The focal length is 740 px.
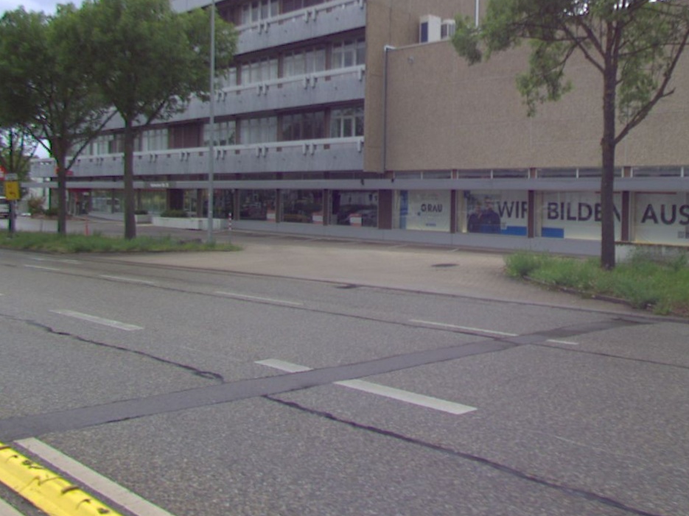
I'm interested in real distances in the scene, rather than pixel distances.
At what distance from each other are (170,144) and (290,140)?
14.4 meters

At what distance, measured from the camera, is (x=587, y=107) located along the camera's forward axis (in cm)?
3040

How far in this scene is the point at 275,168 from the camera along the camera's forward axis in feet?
153

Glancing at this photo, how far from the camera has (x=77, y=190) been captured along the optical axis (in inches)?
2716

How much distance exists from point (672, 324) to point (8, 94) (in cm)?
3340

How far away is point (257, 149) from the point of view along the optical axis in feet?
157

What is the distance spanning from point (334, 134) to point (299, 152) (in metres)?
3.18

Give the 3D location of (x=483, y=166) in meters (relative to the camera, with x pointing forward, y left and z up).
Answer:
(35.15, -6.77, 4.30)

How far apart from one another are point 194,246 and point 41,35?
39.1ft

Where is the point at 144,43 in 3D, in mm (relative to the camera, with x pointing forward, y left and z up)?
(29399, 7698, 8146)

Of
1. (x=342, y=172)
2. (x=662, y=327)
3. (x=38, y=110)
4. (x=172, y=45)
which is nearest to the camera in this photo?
(x=662, y=327)

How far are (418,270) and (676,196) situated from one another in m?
14.3

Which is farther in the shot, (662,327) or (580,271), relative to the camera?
(580,271)

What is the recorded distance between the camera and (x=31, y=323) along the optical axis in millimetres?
11209

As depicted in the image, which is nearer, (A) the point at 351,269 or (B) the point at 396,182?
(A) the point at 351,269

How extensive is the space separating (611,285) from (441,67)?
25929 millimetres

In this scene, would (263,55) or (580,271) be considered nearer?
(580,271)

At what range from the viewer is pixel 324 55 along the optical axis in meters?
44.4

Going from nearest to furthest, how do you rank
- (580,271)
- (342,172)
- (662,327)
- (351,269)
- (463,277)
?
(662,327) < (580,271) < (463,277) < (351,269) < (342,172)

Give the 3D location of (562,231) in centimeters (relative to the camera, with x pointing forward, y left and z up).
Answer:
(3276, -1001, 113)

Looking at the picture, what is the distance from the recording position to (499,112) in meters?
34.1

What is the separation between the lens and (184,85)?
3027cm

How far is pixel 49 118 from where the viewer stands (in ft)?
119
